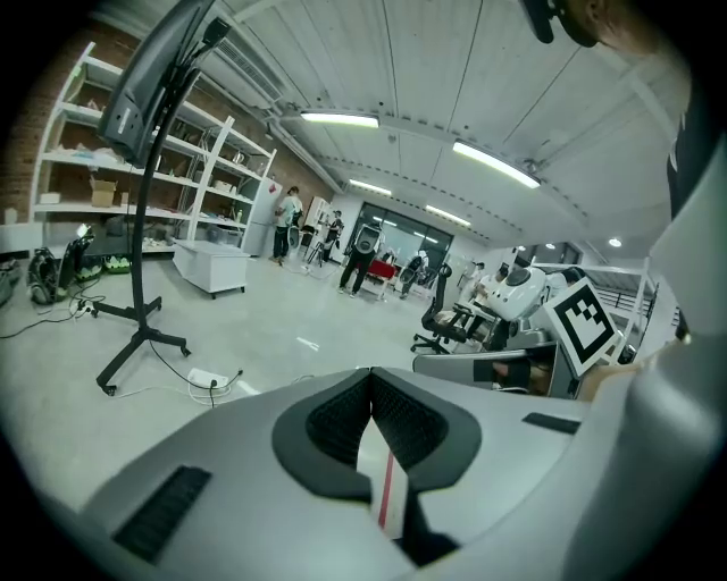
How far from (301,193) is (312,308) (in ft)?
12.350

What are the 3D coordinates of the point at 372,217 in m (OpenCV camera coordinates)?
(0.211, -2.166, 5.234)

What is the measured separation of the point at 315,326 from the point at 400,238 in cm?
425.6

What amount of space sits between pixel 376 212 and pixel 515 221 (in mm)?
3814

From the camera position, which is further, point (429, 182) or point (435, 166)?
point (429, 182)

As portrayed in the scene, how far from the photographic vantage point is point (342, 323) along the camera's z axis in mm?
2009

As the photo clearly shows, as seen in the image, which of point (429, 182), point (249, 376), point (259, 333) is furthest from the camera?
point (429, 182)

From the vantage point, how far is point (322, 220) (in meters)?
5.360

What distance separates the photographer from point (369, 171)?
3810 millimetres

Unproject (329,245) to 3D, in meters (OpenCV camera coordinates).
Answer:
(-0.977, -1.105, 4.638)

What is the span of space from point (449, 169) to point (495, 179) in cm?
83.6

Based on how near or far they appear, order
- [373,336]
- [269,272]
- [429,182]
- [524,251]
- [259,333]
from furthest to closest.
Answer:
[524,251], [429,182], [269,272], [373,336], [259,333]

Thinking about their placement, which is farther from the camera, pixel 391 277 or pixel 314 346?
pixel 391 277

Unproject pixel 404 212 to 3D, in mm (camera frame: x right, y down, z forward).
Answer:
(1246, -2298, 5115)

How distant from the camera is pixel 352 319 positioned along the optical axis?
2.228 meters

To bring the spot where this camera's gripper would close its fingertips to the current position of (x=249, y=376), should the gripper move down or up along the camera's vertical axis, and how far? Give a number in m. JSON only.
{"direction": "down", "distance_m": 0.490}

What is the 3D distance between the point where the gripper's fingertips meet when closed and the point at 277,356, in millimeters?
1262

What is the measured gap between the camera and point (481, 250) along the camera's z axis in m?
4.885

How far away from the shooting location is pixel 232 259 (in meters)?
1.459

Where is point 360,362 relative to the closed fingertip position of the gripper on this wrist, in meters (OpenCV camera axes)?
(-0.049, 0.621, 1.315)

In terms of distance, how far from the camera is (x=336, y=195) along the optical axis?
542.9 cm

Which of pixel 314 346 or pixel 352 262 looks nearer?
pixel 314 346

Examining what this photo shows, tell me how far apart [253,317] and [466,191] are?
4.164 m

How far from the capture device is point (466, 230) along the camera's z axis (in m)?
4.804

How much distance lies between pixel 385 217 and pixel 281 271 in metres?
3.644

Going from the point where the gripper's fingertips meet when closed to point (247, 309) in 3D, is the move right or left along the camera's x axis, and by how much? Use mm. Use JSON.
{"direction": "left", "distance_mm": 1149}

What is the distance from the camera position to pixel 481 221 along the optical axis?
12.816 feet
